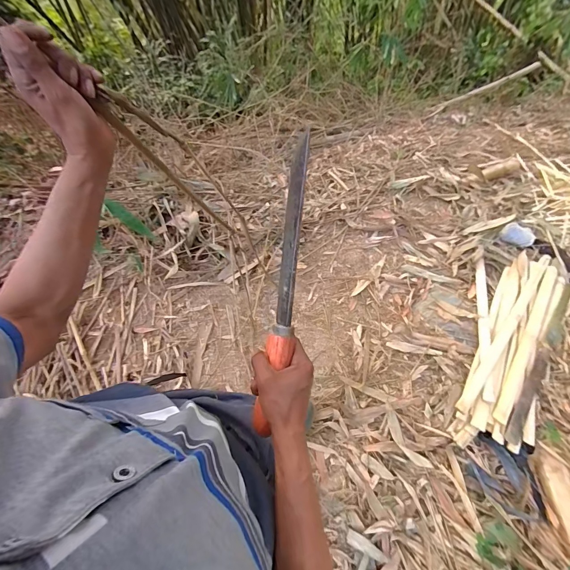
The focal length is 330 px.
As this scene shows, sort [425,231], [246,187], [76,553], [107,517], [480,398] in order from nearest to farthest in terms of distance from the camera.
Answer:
[76,553] → [107,517] → [480,398] → [425,231] → [246,187]

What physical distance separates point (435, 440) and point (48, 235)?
1.289 m

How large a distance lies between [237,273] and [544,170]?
191.7 centimetres

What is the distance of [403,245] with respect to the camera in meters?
1.692

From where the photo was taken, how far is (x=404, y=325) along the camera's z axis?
1.422 m

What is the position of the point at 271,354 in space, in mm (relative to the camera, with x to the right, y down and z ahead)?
(-16, 83, 397)

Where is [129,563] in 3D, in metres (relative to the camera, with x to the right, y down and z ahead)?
(-0.072, 0.129, 0.153)

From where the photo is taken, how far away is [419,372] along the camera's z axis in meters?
1.300

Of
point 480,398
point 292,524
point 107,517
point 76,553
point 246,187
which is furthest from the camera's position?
point 246,187

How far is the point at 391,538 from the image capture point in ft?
3.313

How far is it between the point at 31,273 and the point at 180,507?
317 mm

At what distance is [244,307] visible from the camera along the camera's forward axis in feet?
5.070

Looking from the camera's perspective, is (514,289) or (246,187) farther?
(246,187)

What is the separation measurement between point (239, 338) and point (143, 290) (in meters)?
0.510

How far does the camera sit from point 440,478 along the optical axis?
111.3cm

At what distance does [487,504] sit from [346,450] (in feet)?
1.508

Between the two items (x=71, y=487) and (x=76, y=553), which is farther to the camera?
(x=71, y=487)

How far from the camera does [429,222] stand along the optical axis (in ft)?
5.949

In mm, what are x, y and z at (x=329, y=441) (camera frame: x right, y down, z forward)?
(163, 579, 1218)

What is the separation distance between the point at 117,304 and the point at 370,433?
1.197 metres

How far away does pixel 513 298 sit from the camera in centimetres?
146.1

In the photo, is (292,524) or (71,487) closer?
(71,487)

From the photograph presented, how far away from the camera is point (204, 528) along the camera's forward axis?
0.656 ft
